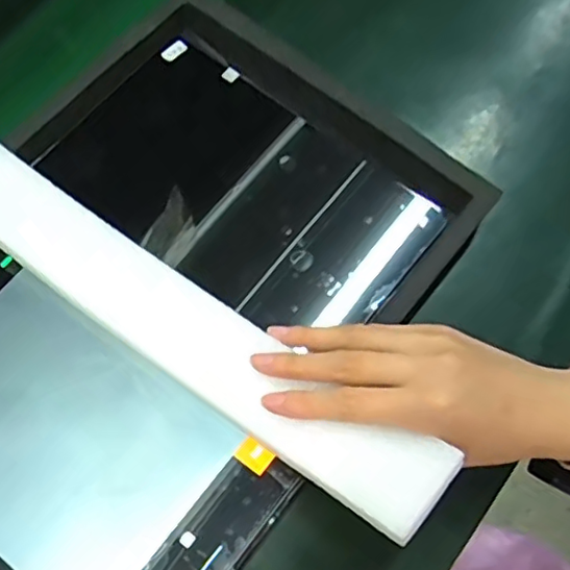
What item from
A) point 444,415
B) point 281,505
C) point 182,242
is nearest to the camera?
point 444,415

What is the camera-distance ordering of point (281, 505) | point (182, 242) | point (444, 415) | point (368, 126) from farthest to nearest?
point (182, 242)
point (368, 126)
point (281, 505)
point (444, 415)

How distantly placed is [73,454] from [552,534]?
0.523 metres

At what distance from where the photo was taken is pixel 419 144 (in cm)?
48.4

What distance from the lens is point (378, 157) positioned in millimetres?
498

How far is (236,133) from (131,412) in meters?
0.594

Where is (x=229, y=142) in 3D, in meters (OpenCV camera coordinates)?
(-0.080, -0.193, 0.910)

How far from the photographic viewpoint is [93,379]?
38.2 cm

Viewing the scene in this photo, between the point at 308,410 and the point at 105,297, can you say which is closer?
the point at 308,410

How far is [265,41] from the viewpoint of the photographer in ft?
1.636

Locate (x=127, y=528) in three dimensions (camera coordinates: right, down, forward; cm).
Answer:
(-9.1, 14.1, 34.1)

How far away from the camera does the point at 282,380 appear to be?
1.117 feet

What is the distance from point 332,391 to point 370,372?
0.84 inches

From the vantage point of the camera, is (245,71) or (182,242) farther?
(182,242)

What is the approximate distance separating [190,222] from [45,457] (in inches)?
18.62

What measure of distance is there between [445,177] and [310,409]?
0.223 meters

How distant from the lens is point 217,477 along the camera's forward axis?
13.95 inches

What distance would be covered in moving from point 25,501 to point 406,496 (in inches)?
8.51

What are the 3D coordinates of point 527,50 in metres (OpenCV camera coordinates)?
(0.264, -0.254, 0.794)

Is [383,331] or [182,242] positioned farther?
[182,242]

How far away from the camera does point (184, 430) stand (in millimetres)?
367

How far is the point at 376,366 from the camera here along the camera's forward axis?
13.11 inches

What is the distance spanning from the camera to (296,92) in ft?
1.657
